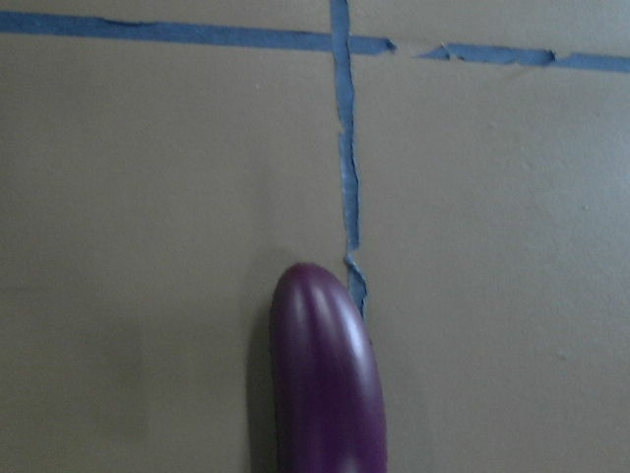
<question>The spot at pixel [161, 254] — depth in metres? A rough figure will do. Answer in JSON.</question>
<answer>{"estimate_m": 0.20}</answer>
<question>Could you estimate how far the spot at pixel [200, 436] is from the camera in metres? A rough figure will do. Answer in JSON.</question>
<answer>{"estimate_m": 0.19}</answer>
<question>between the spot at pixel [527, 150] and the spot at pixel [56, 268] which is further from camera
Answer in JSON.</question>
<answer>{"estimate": "spot at pixel [527, 150]"}</answer>
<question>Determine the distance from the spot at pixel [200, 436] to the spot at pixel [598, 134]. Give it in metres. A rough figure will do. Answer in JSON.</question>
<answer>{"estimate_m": 0.26}</answer>
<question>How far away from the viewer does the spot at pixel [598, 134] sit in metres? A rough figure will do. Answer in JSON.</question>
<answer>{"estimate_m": 0.26}</answer>
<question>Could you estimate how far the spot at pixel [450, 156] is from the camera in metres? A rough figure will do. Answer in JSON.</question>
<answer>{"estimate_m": 0.24}</answer>
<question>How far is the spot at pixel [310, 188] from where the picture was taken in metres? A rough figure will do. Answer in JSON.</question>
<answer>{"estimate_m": 0.22}</answer>
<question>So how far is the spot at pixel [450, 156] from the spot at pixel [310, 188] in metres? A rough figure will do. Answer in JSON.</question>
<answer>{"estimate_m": 0.08}</answer>
